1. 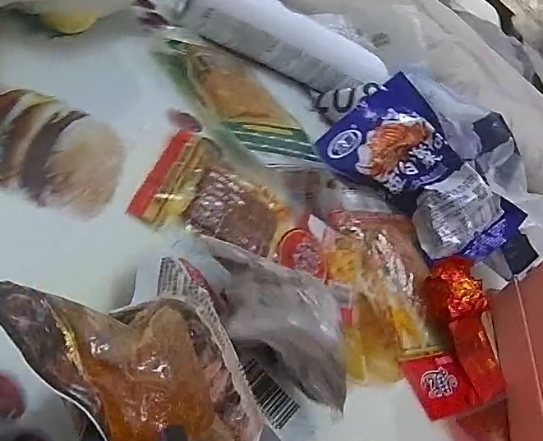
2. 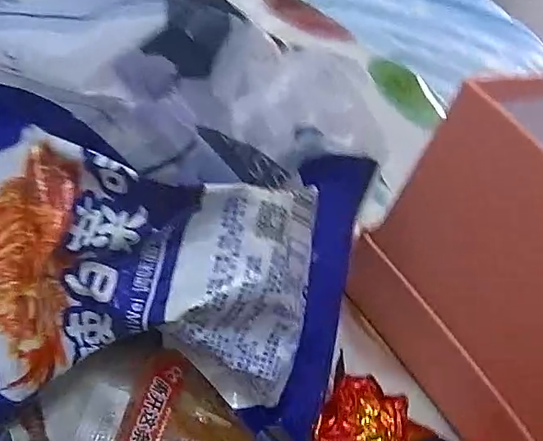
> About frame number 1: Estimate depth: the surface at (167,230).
It's roughly 0.310 metres from the lens.
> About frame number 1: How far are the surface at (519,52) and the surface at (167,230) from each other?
roughly 1.250 metres
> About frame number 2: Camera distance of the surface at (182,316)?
Maybe 0.183 metres.
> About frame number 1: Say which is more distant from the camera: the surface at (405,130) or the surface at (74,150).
I think the surface at (405,130).
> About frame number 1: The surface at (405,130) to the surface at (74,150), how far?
About 0.277 metres, straight-line.
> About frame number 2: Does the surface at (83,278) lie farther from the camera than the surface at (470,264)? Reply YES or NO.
NO
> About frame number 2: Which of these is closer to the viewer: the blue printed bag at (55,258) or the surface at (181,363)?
I'd say the blue printed bag at (55,258).
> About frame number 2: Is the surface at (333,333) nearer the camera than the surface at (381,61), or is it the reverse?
The surface at (333,333) is nearer.
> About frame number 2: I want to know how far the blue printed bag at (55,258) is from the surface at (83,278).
Just about 0.010 metres.
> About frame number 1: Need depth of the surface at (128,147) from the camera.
Looks like 0.341 metres.
